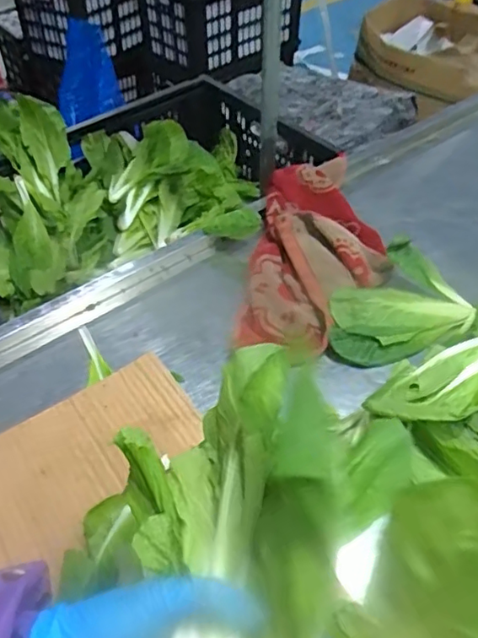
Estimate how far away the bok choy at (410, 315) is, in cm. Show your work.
Edges: (340, 360), (439, 272)
Real span ≈ 13.8 cm
Span in the image = √((439 − 340)² + (360 − 272)²) = 132 px
Focal length ≈ 580 px
Distance from the camera = focal length × real span ÷ span in the image = 580 × 13.8 ÷ 132 = 60.6 cm
